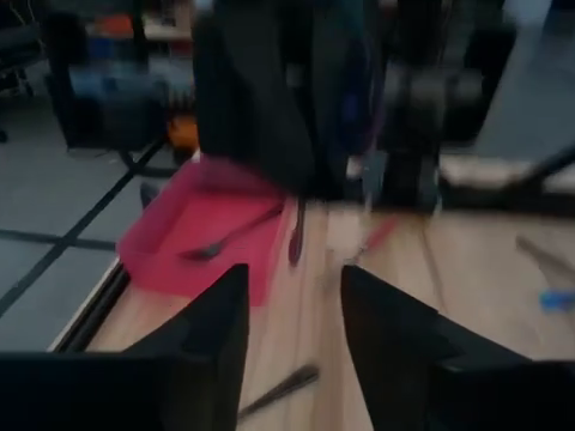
> How far does the hand need to go straight ahead to be even with the dark utensil at (204, 253)? Measure in cm. Answer in a sentence.
The forward offset of the dark utensil at (204, 253) from the gripper's fingertips along the tool axis is 39.7 cm.
> Need the left-right offset of the dark utensil at (204, 253) wrt the fingertips. Measure in cm. Answer in a sentence.
The side offset from the fingertips to the dark utensil at (204, 253) works out to 10.3 cm to the left.
